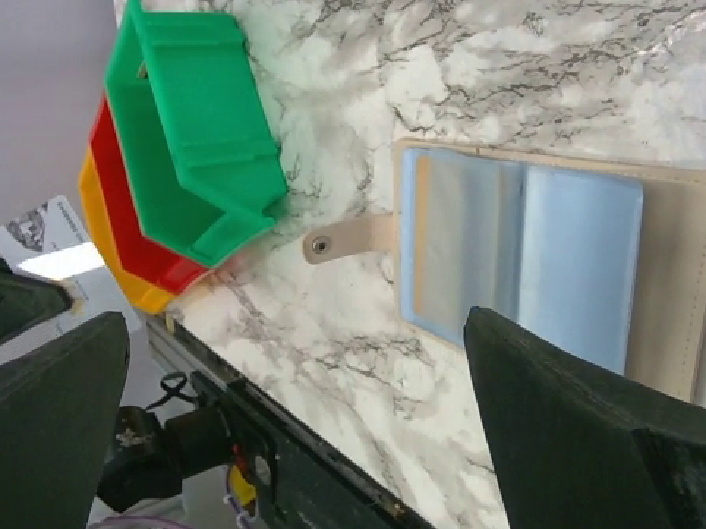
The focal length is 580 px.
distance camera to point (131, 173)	45.9 cm.
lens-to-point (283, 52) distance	38.1 cm.
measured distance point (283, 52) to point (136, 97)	16.8 cm.
